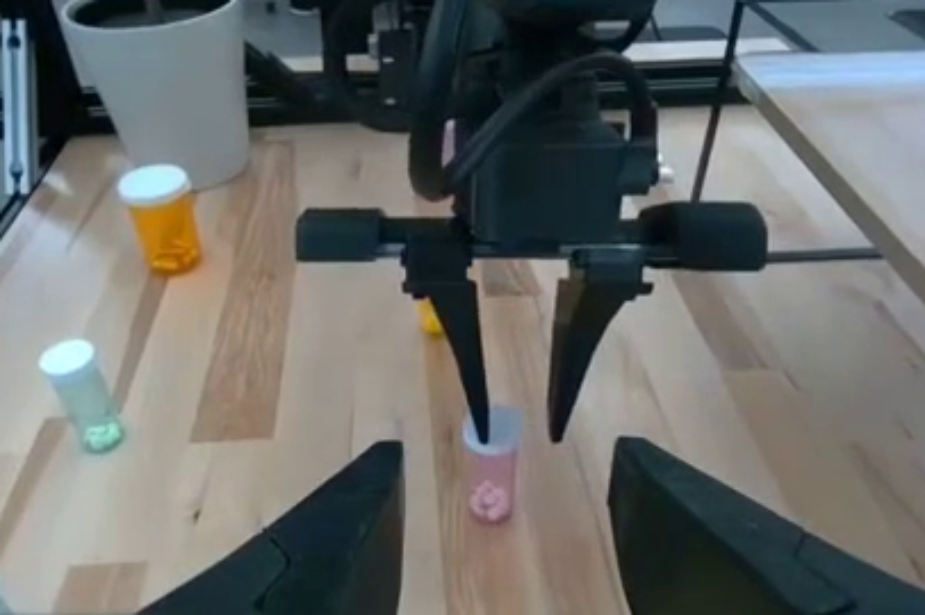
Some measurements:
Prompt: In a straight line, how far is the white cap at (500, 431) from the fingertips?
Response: 22.1 cm.

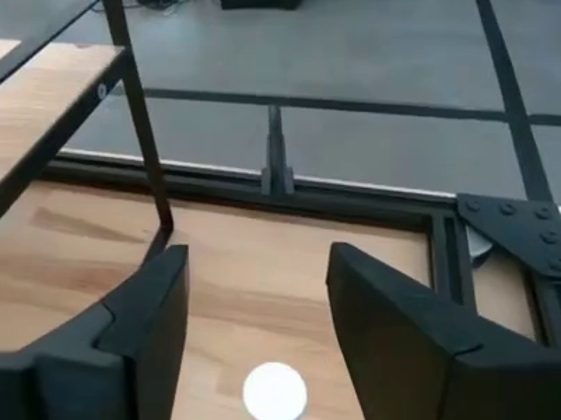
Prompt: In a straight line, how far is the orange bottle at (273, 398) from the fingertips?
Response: 10.6 cm.

